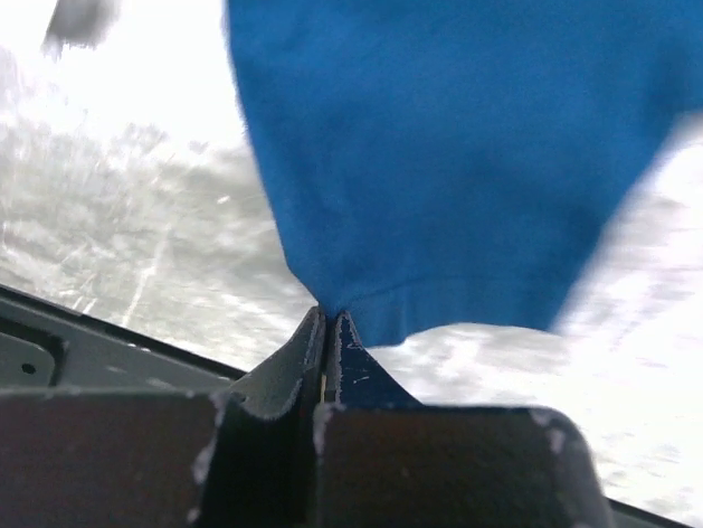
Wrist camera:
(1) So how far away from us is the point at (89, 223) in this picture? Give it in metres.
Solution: About 0.185 metres from the camera.
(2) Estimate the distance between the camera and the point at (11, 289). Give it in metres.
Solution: The camera is 0.195 metres from the point at (11, 289).
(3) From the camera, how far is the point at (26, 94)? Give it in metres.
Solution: About 0.162 metres from the camera.
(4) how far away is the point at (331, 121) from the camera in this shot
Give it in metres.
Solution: 0.172 metres from the camera.
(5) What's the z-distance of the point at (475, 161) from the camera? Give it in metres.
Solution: Somewhere near 0.183 metres.
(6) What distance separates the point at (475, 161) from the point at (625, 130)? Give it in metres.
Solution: Just about 0.065 metres.
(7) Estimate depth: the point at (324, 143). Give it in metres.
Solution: I'd say 0.176 metres.
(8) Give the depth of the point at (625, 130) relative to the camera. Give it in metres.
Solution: Maybe 0.183 metres.
